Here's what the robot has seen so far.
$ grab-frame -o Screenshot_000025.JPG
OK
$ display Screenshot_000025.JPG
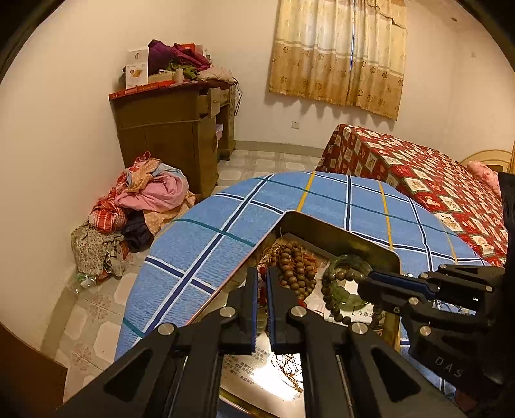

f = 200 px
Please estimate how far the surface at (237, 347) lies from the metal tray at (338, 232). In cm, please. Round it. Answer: 18
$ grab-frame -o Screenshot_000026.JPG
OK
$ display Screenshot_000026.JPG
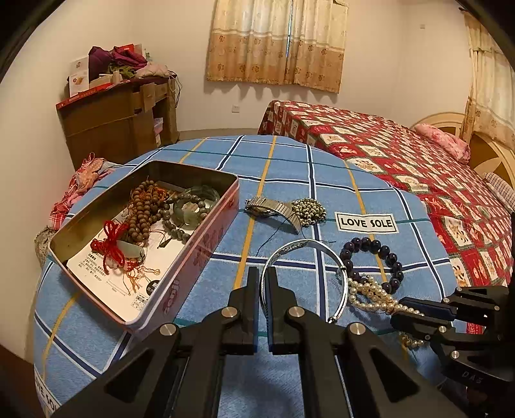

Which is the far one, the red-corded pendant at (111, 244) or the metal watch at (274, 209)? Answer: metal watch
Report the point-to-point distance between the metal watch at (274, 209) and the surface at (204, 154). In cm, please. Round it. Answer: 22
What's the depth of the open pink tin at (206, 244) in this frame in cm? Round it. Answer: 18
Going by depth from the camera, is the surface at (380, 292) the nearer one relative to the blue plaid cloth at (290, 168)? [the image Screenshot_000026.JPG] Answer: Yes.
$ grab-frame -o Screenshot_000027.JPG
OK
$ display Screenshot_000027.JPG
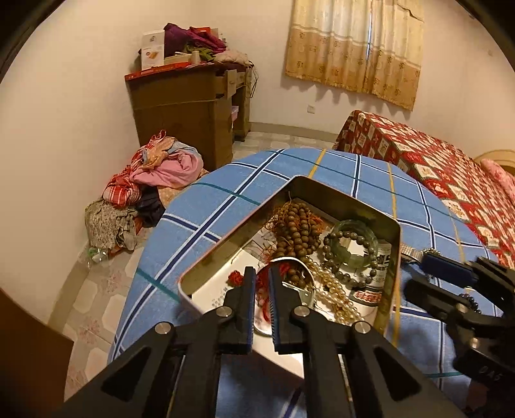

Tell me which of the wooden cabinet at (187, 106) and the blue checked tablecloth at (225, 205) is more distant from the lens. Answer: wooden cabinet
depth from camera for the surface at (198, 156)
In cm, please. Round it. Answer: 105
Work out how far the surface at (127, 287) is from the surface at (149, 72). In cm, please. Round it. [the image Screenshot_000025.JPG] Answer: 121
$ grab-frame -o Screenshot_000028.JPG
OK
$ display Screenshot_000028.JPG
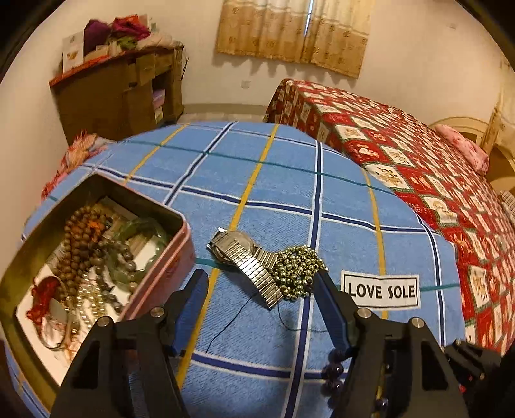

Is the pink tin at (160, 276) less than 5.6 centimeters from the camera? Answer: No.
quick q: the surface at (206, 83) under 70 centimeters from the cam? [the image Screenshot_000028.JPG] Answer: No.
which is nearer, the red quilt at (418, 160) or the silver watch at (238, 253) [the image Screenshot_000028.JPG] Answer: silver watch
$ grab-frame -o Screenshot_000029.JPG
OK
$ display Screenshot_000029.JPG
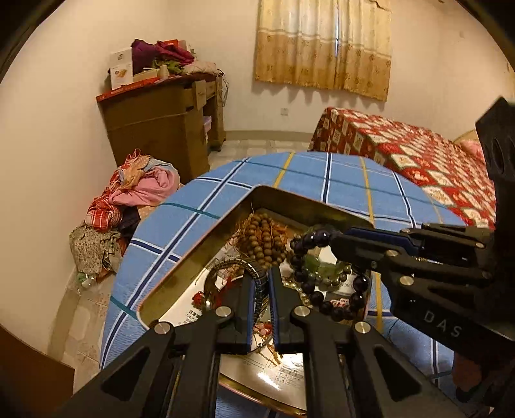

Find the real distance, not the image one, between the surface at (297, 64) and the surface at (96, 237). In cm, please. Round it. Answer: 215
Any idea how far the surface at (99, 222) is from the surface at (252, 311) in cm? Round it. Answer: 103
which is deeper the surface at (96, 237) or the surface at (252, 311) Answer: surface at (96, 237)
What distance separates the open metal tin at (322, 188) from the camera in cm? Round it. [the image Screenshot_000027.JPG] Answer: 24
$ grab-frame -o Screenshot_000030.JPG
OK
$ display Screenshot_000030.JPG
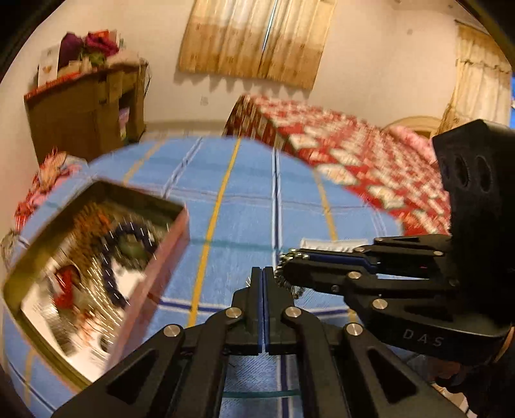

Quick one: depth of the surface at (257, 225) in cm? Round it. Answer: 25
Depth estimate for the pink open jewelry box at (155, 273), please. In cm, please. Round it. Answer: 14
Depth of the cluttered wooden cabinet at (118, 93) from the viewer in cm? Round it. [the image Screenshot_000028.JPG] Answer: 65
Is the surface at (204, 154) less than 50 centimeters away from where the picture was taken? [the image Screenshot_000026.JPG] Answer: Yes.
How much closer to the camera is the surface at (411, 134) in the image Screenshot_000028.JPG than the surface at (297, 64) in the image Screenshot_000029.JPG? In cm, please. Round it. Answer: 80
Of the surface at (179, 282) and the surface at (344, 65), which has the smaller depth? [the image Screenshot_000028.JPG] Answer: surface at (179, 282)
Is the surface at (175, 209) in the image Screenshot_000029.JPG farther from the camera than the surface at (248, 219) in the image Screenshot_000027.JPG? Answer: Yes.
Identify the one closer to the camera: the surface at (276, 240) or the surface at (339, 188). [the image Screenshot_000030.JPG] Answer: surface at (276, 240)
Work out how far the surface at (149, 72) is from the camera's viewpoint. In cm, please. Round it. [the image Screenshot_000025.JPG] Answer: 79
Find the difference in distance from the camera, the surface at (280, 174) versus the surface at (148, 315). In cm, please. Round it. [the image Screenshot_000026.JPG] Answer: 22
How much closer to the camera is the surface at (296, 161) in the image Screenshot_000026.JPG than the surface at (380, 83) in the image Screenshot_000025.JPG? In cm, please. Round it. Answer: 105
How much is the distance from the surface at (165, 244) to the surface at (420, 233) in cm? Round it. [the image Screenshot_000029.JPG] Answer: 25
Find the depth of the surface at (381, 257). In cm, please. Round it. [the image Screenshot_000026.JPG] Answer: 21
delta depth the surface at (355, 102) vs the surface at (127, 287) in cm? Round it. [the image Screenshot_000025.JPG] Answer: 83
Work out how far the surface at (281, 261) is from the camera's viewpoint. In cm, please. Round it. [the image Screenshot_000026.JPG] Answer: 20
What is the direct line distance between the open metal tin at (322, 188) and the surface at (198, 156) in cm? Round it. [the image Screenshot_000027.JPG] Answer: 98
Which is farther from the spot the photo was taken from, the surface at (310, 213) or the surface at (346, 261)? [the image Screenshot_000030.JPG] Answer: surface at (310, 213)
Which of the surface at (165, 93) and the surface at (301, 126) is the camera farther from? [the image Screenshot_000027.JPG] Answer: surface at (301, 126)
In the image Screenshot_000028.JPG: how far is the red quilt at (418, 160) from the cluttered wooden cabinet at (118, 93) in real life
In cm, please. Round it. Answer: 129
